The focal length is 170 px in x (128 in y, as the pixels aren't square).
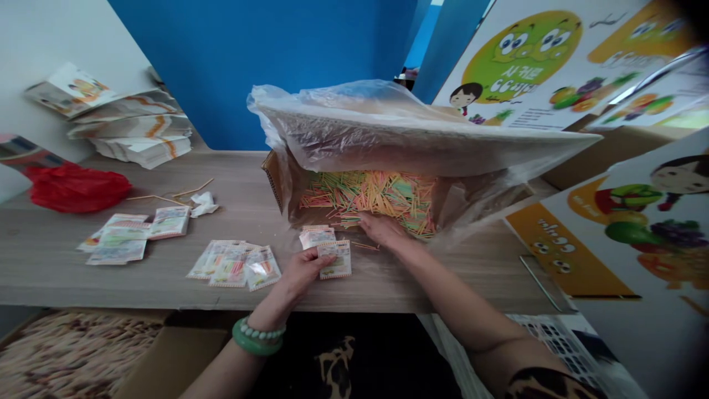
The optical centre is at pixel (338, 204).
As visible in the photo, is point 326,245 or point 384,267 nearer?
point 326,245

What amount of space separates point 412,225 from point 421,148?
32.9 cm

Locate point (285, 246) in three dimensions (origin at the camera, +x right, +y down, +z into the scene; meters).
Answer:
(-0.123, 0.130, 0.403)

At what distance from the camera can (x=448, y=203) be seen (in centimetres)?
35.9

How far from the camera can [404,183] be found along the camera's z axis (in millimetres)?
483

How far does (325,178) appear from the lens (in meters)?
0.505

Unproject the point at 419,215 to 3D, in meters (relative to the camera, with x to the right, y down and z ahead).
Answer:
(0.218, 0.042, 0.468)

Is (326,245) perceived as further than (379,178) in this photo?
No

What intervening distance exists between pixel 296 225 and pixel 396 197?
0.278 meters

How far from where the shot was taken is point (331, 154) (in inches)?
7.55

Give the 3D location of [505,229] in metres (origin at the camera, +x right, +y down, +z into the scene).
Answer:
(0.485, 0.099, 0.503)

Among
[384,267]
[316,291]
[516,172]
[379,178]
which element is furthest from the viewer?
[379,178]

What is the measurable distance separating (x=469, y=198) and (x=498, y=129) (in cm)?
19.6

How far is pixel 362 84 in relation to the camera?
25.9 centimetres

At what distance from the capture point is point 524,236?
0.463 metres

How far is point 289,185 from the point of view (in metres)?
0.286

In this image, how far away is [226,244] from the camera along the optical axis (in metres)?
0.380

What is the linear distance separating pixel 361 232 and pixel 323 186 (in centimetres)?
20.1

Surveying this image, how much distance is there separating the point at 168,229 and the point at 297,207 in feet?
0.943

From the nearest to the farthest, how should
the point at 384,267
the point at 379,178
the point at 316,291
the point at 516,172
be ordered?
the point at 516,172, the point at 316,291, the point at 384,267, the point at 379,178

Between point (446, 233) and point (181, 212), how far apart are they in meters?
0.607

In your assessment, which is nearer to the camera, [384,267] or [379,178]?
[384,267]

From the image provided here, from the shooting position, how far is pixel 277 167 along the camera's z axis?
0.264 meters
